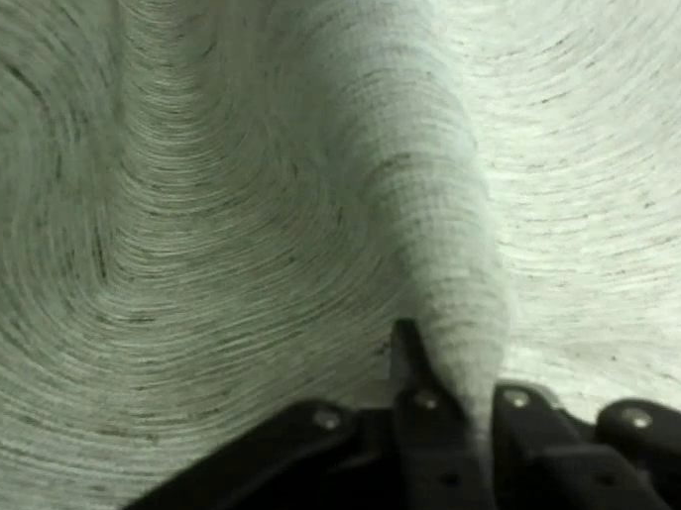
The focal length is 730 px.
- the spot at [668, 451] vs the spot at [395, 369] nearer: spot at [668, 451]
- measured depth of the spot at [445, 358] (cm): 14.3
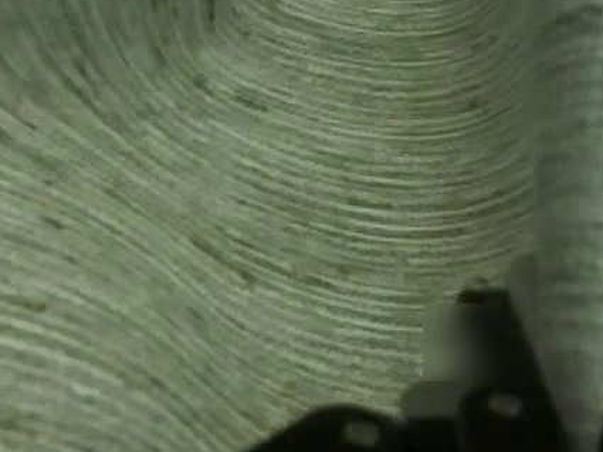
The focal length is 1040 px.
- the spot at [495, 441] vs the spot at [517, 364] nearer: spot at [495, 441]
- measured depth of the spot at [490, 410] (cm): 12.7
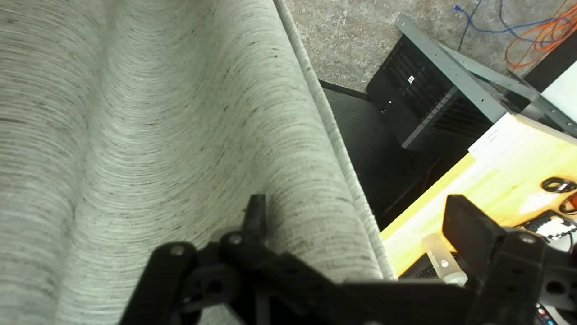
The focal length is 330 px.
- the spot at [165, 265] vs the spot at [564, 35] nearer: spot at [165, 265]
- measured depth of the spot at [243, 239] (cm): 11.6
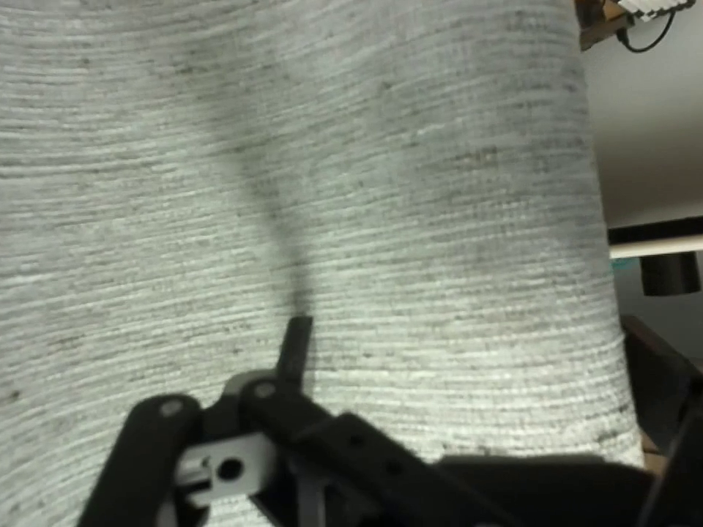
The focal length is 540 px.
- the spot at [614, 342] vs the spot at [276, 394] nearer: spot at [276, 394]
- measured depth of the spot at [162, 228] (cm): 17.9
